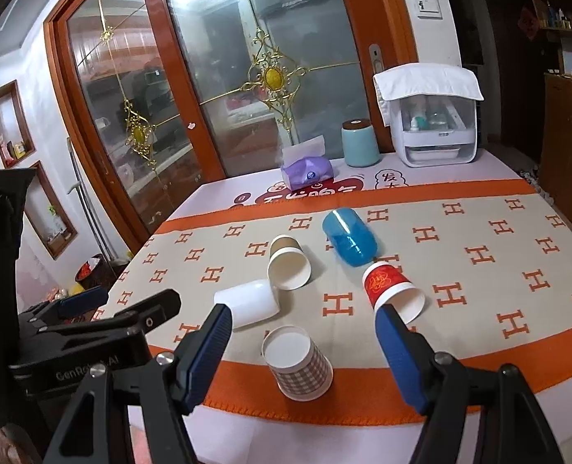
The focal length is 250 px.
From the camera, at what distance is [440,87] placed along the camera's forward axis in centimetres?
47.9

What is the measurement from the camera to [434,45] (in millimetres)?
532

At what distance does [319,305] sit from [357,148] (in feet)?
1.688

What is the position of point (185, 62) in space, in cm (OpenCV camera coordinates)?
(-38.7, -63.4, 73.6)

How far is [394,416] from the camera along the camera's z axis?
8.11 inches

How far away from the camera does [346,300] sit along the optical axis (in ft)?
1.205

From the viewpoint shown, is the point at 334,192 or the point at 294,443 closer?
the point at 294,443

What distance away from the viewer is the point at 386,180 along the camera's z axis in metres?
0.631

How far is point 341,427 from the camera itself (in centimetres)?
21.7

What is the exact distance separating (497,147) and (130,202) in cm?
340.1

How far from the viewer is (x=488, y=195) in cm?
45.4

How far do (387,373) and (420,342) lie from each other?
22.6 centimetres

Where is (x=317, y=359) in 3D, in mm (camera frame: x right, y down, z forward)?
(32, 136, 245)

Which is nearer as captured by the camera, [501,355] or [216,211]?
[501,355]

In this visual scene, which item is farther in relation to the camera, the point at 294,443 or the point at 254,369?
the point at 254,369

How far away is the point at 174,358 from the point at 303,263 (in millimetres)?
339

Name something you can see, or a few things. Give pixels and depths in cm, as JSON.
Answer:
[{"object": "checked paper cup", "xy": [299, 363], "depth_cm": 22.3}, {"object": "brown paper cup", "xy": [288, 262], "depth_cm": 40.9}, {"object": "blue plastic cup", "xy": [350, 242], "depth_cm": 40.4}, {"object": "purple tissue pack", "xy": [307, 169], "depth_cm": 70.0}, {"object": "red paper cup", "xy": [391, 291], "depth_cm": 27.7}, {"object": "towel", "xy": [428, 83], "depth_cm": 48.9}]

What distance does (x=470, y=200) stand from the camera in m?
0.462
